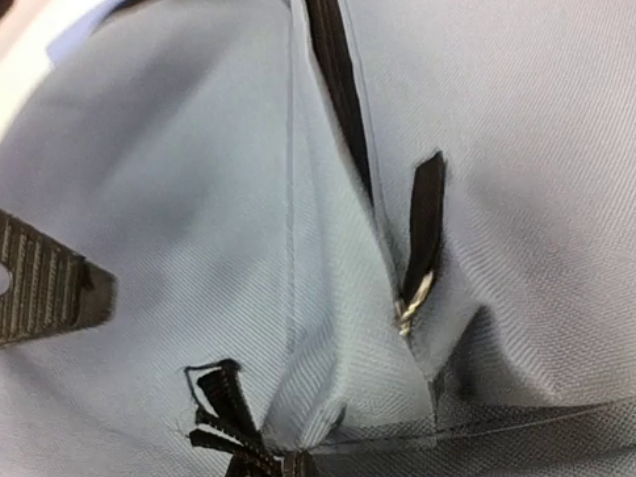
<question>closer to camera: point (67, 8) or point (163, 430)?</question>
<answer>point (163, 430)</answer>
<question>Give the depth of point (411, 323) relative to the camera. Give it in centimeters. Leave out the unit.</question>
<answer>12.1</answer>
<question>Estimate, in the real 3D scene, the distance from point (417, 371) to point (411, 323). Give it in centimeters. Leave out the unit.</question>
<answer>1.4</answer>
<question>which is nearer, point (363, 205) or point (417, 371)</question>
<answer>point (417, 371)</answer>
